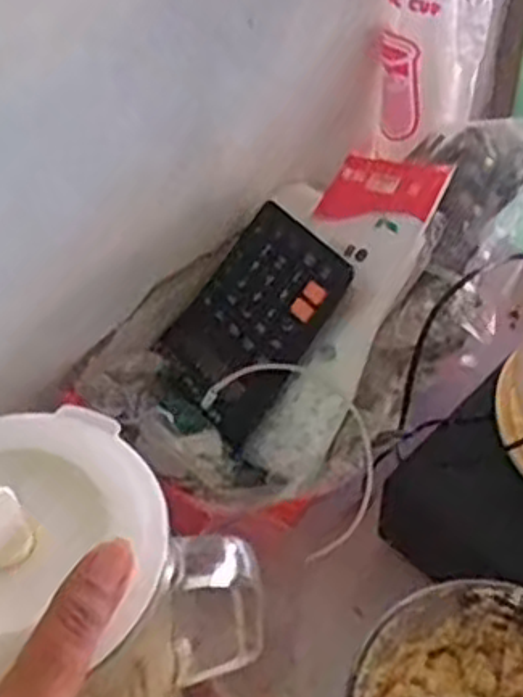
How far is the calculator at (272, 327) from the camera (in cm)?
73.8
